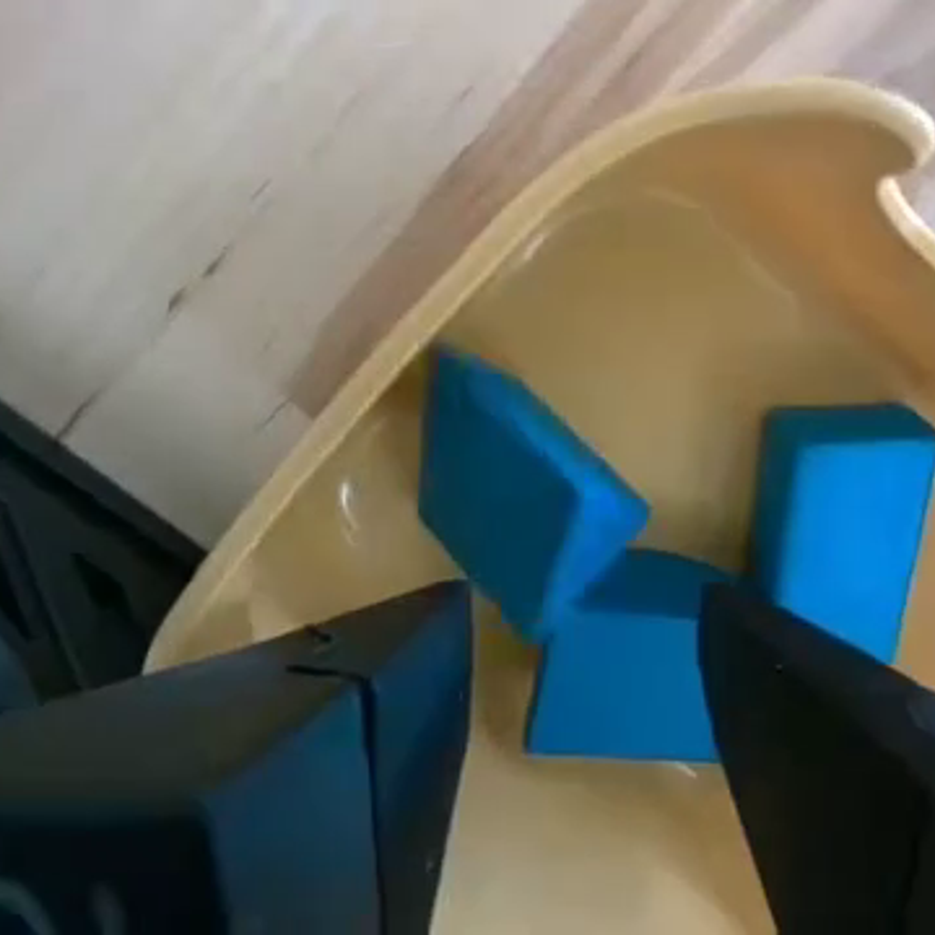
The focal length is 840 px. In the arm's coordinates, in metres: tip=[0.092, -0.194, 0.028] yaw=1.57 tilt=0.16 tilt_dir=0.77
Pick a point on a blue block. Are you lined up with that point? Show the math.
Blue block: pixel (850, 455)
Spot straight below the gripper: (579, 599)
Error right in the picture ≈ 0.043 m
Error up in the picture ≈ 0.012 m
Picture right, in the arm's axes = (cos(yaw), sin(yaw)) = (cos(1.57), sin(1.57)) = (0.001, 1.000)
Picture up, in the arm's axes = (-sin(yaw), cos(yaw)) = (-1.000, 0.001)
Move = error right * picture right + error up * picture up = 0.043 * (0.001, 1.000) + 0.012 * (-1.000, 0.001) = (-0.012, 0.043) m
Goal = tip + move = (0.092, -0.194) + (-0.012, 0.043) = (0.080, -0.151) m
Distance to move = sqrt((-0.012)^2 + 0.043^2) = 0.045 m
Lined up (within 0.02 m)? 0.045 >= 0.02, so no
